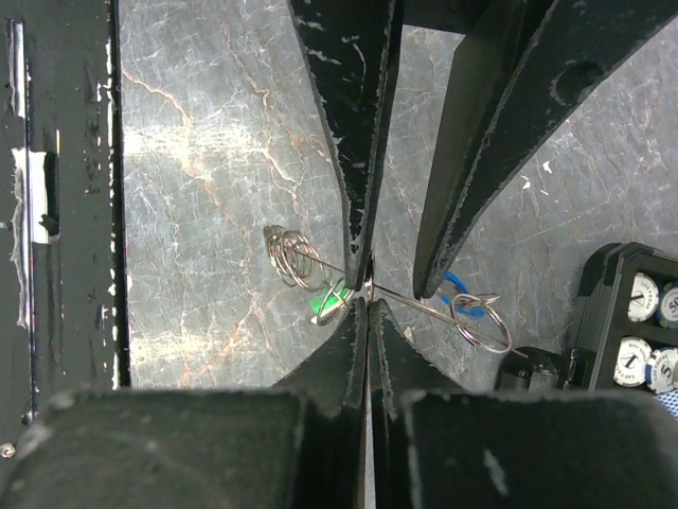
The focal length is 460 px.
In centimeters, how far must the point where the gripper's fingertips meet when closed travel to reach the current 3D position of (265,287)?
23.4

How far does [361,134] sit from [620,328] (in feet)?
1.05

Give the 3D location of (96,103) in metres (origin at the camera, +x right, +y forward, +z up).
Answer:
(-0.186, 0.368, 0.117)

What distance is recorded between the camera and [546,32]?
0.07m

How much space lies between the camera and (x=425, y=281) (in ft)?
0.44

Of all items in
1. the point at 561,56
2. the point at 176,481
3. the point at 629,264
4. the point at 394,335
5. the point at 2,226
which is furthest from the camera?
the point at 2,226

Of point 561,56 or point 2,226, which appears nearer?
point 561,56

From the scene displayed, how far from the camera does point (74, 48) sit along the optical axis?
367 millimetres

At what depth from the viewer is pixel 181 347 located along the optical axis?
369 millimetres

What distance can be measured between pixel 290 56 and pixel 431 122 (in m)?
0.13

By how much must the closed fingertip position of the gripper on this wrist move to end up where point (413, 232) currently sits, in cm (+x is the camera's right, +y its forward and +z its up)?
(5.3, 23.0, 3.5)

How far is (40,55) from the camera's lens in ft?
1.20

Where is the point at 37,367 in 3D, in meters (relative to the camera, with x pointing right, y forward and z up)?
(-0.227, 0.363, -0.086)

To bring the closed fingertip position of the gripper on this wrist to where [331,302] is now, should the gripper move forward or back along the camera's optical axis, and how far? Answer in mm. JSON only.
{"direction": "forward", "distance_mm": 224}

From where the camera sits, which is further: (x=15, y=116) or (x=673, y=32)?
(x=673, y=32)

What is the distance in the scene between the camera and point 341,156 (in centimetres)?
10.3

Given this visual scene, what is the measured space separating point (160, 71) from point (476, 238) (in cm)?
28.8

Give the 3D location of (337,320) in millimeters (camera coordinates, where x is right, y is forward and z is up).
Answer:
(0, 375, -54)

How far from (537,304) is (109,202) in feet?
1.18

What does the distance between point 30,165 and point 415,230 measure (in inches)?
11.88

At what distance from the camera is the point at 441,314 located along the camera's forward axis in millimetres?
379

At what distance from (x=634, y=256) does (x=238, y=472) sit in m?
0.38

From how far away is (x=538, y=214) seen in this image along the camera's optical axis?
0.38 metres

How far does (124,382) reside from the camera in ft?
1.21

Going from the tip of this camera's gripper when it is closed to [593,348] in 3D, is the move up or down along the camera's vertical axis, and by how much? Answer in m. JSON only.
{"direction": "down", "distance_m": 0.054}

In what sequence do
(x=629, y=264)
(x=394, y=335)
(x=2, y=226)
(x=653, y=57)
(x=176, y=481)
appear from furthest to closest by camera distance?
(x=653, y=57), (x=2, y=226), (x=629, y=264), (x=394, y=335), (x=176, y=481)

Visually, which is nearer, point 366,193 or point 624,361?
point 366,193
